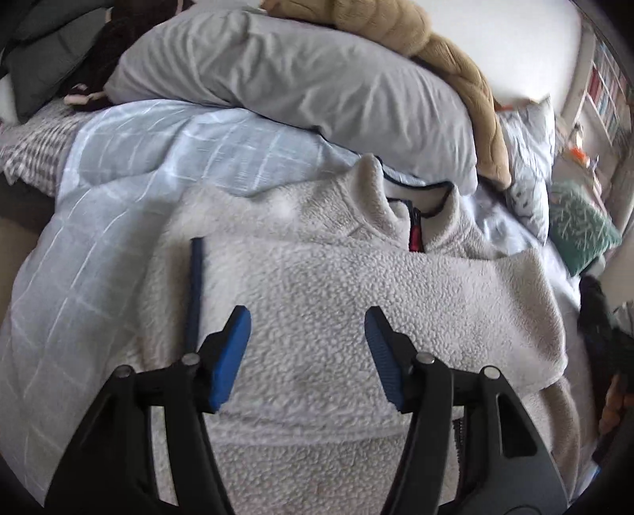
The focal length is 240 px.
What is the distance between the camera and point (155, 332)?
0.131 m

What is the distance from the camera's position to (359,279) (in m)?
0.207

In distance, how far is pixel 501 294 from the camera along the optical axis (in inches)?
9.31

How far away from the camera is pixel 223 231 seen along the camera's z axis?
0.684 ft

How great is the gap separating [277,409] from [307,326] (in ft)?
0.212

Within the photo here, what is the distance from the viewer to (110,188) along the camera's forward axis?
235 mm

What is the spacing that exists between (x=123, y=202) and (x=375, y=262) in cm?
29.5

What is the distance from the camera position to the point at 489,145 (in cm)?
34.7

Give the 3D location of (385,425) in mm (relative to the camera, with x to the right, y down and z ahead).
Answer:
(56, 124, 137)

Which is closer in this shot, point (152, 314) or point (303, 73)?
point (152, 314)

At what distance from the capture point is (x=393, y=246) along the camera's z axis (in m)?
0.286

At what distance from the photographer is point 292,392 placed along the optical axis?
0.141 metres

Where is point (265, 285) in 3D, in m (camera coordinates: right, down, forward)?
(-0.033, 0.025, 0.185)

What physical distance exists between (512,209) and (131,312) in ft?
2.573

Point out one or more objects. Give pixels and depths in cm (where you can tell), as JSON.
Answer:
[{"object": "fleece jacket", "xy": [317, 285], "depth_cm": 19.5}, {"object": "grey pillow", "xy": [297, 79], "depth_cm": 34.9}, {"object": "tan blanket", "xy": [436, 52]}, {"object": "pale blue checked duvet", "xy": [119, 190], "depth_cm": 23.7}]

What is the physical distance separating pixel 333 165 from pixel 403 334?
29.9cm

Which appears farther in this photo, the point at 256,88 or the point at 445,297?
the point at 256,88

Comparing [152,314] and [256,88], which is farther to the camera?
[256,88]
